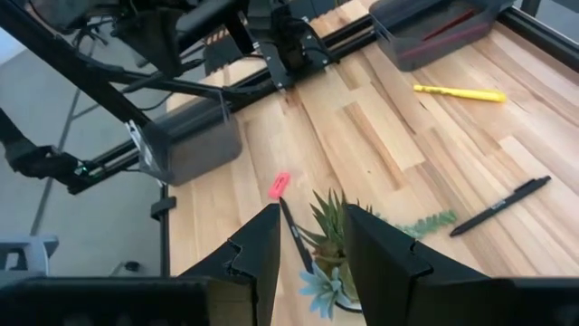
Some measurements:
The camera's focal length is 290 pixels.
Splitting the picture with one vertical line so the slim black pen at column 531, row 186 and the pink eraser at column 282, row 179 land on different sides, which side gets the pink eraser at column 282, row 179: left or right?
Left
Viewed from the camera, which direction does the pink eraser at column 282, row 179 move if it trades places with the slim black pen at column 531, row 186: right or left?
Right
